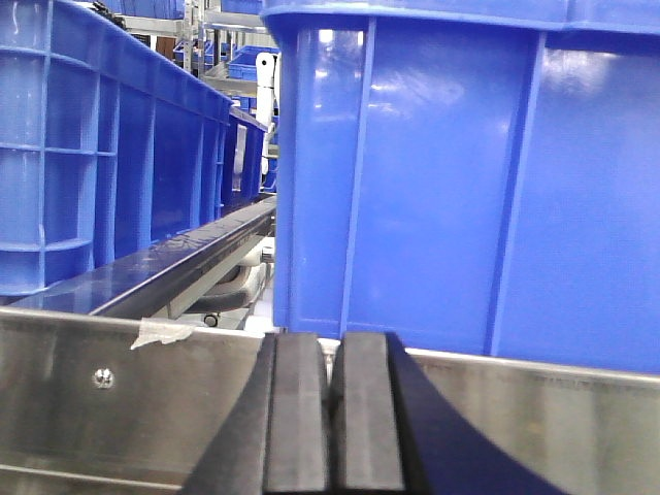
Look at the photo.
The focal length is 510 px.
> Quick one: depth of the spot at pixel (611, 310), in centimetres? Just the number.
23.0
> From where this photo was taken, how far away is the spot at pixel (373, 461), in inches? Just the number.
3.0
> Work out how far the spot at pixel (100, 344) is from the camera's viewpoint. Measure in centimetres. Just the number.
22.1
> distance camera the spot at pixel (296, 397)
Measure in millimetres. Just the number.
89
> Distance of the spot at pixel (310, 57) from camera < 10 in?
Yes.
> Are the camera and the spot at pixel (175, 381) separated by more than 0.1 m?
Yes.
